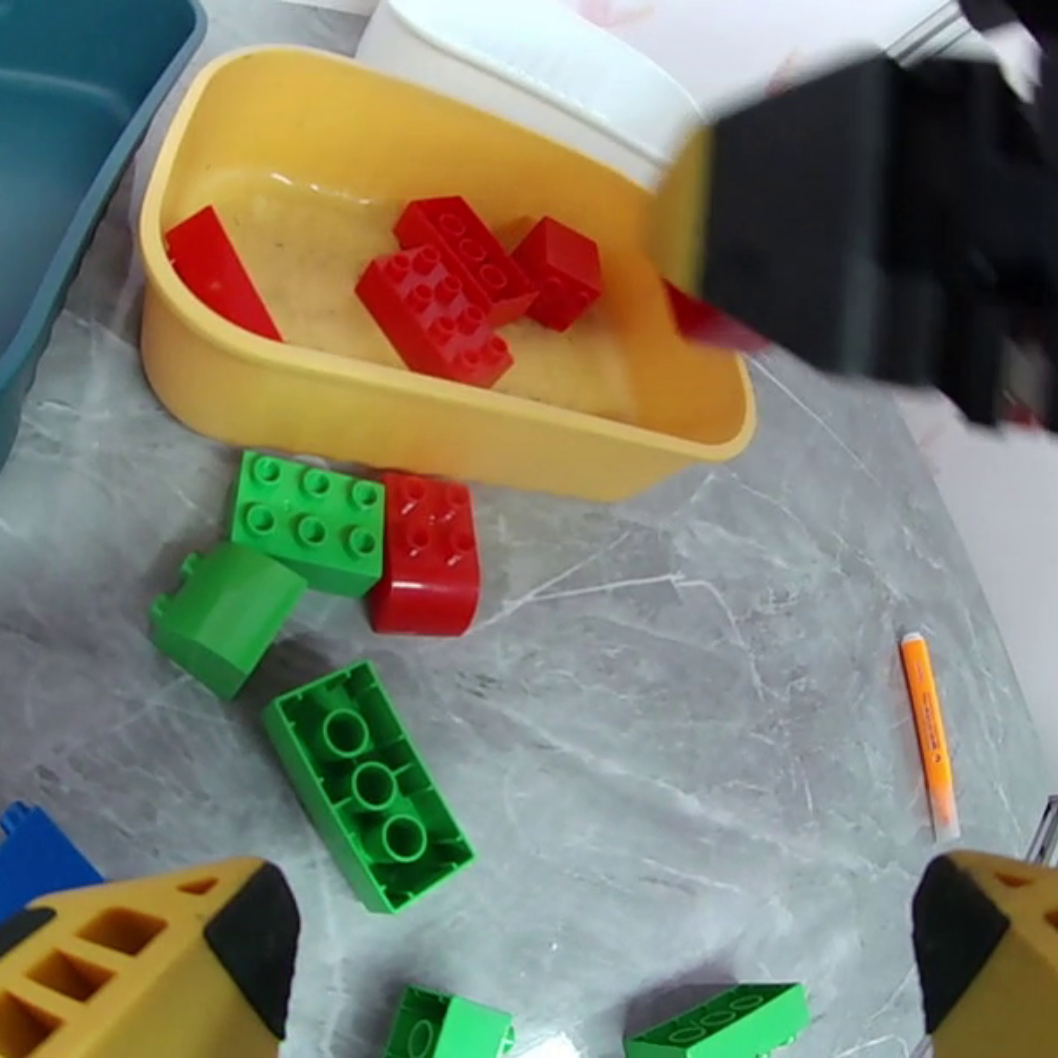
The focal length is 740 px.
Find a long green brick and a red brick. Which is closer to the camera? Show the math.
Long green brick: at (368, 782), depth ≈ 18.7 cm
Red brick: at (425, 552), depth ≈ 22.0 cm
Compare the depths: 18.7 < 22.0
Answer: long green brick
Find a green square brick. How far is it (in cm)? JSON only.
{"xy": [310, 522], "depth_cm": 20.0}
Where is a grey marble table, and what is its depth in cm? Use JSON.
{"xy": [716, 698], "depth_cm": 30.7}
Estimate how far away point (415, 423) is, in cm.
21.3
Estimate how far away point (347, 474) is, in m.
0.234
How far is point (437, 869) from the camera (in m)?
0.184
